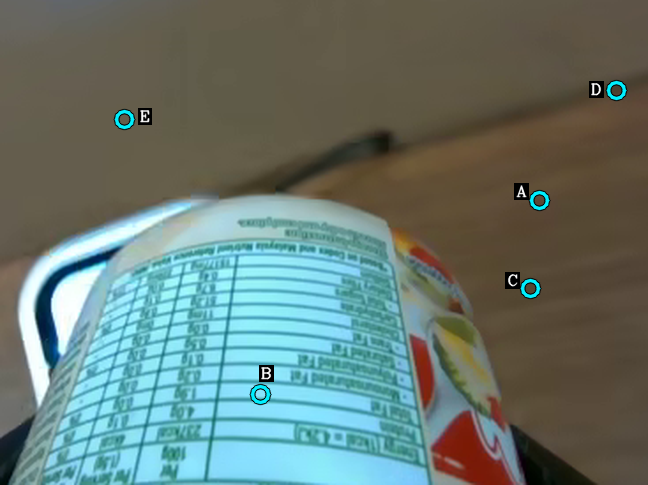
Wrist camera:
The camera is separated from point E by 24.2 cm.
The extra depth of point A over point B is 22.8 cm.
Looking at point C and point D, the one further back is point D.
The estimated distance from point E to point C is 19.5 cm.
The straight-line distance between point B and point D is 31.1 cm.
